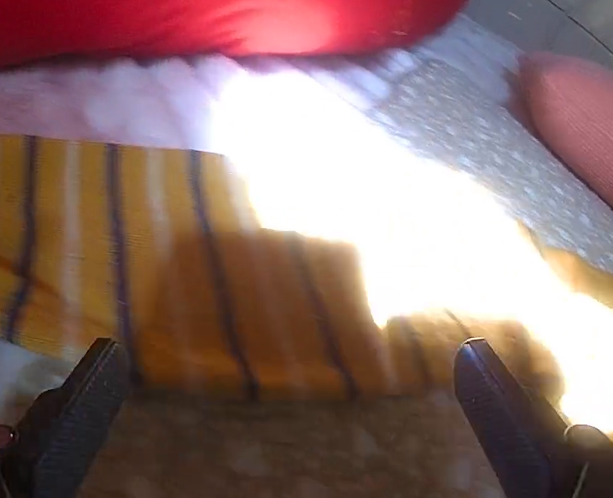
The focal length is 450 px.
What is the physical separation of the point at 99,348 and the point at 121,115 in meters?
0.18

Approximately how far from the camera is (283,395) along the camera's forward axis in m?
0.16

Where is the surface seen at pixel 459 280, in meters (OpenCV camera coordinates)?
(0.096, 0.021, 0.270)

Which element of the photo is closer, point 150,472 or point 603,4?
point 150,472

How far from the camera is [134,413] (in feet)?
0.44

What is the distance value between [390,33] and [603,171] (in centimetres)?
36.7

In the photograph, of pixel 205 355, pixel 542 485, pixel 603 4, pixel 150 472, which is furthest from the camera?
pixel 603 4

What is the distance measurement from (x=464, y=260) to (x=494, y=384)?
0.677 feet

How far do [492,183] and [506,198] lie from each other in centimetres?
1.9

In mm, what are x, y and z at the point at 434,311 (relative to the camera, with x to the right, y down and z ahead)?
(70, 35, 238)

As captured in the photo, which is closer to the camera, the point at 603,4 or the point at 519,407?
the point at 519,407

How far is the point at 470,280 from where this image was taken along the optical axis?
0.907 feet

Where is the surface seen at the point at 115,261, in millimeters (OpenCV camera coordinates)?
(-76, 6, 167)

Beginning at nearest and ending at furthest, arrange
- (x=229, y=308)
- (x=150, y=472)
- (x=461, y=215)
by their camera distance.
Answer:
(x=150, y=472) → (x=229, y=308) → (x=461, y=215)

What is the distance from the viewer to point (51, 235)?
160 mm

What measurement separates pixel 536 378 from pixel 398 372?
0.12 metres

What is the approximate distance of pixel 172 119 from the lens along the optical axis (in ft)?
0.82

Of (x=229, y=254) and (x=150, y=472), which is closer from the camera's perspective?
(x=150, y=472)

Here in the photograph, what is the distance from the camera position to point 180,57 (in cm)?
28.5

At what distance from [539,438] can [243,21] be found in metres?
0.28

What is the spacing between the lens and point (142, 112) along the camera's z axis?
9.60 inches

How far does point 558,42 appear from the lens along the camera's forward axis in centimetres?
169.1

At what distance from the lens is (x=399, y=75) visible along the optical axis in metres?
0.46
